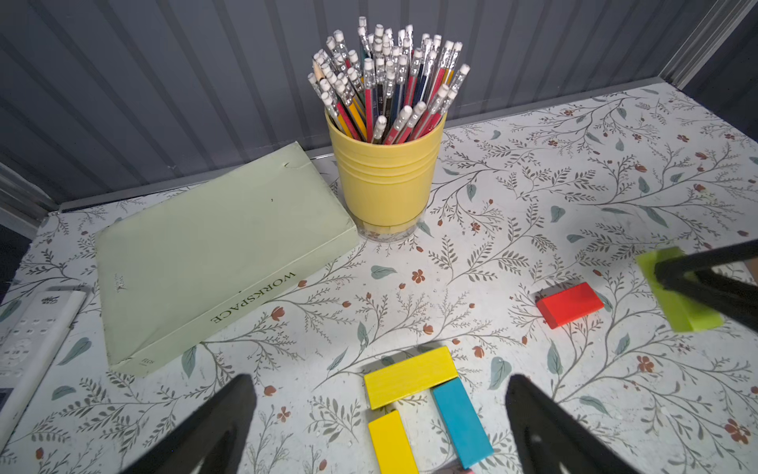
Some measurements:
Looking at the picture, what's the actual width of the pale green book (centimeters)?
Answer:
17.9 cm
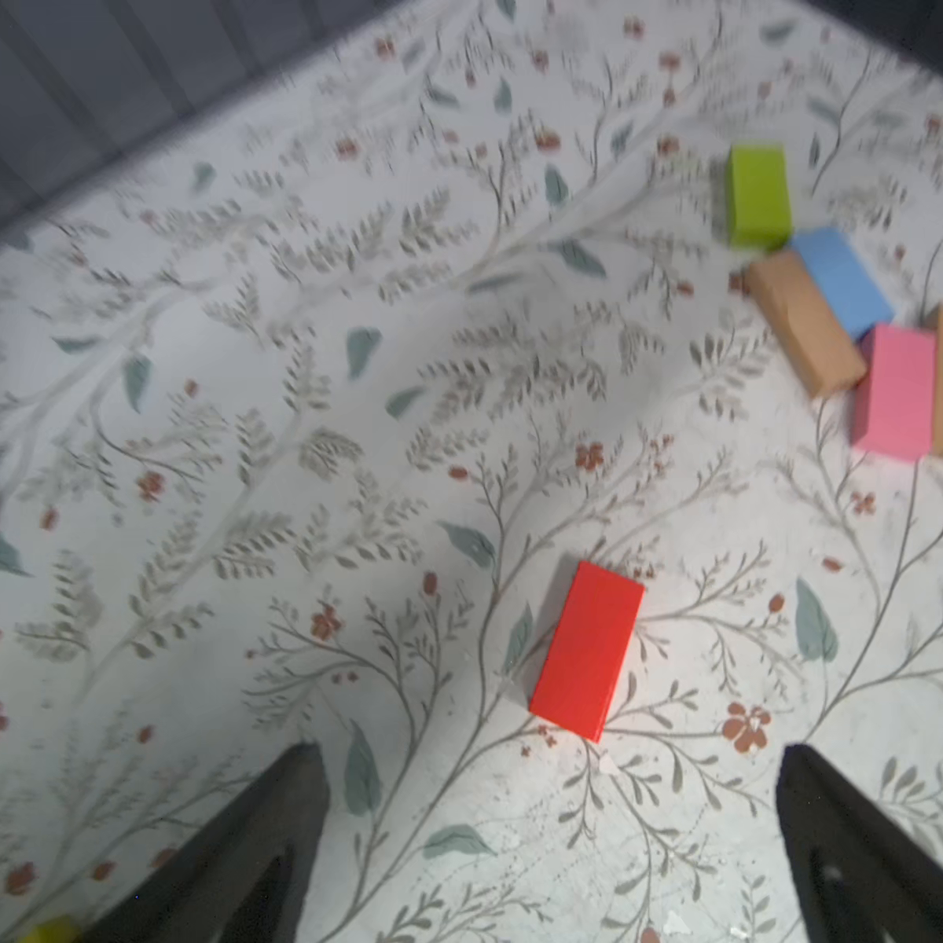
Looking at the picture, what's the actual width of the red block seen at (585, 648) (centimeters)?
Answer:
2.8 cm
